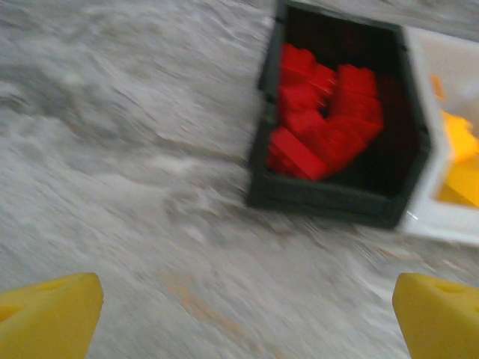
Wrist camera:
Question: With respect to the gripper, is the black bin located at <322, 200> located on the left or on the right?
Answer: right

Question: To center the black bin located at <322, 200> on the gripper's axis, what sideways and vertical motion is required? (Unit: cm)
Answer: right: 5.5 centimeters and down: 3.4 centimeters

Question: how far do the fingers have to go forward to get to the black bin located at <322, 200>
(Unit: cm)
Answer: 11.8 centimeters

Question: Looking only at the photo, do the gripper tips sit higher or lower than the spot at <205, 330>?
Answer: higher

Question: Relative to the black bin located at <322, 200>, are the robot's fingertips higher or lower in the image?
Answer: lower

